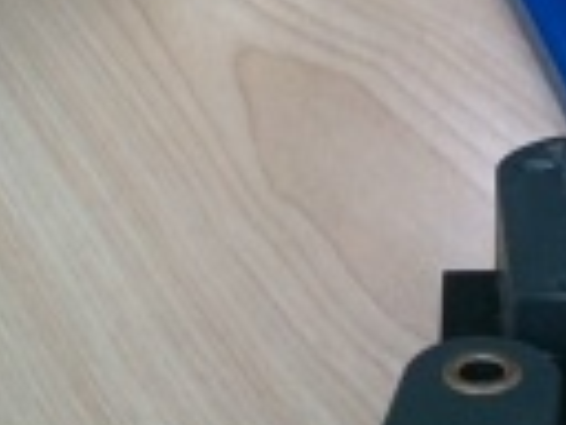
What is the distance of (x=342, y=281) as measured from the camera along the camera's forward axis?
14.1 cm

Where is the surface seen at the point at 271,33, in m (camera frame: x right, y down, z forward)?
(-0.001, -0.032, 0.176)

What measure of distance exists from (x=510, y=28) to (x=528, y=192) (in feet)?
0.246

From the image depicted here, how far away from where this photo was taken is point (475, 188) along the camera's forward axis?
142mm

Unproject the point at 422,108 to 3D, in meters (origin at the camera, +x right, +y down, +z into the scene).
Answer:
(0.023, -0.017, 0.154)

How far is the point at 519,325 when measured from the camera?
0.076 m

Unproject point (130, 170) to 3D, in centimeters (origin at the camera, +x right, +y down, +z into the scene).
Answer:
(-2.4, -0.7, 16.9)

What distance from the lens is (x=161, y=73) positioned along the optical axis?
0.180 metres

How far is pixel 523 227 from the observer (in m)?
0.084

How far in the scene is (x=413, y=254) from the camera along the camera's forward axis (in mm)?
139

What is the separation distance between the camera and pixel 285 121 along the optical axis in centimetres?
16.3

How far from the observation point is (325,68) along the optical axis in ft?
0.546

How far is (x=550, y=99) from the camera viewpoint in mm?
146

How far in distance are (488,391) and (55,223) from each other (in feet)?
0.370

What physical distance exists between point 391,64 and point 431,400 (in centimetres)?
10.2
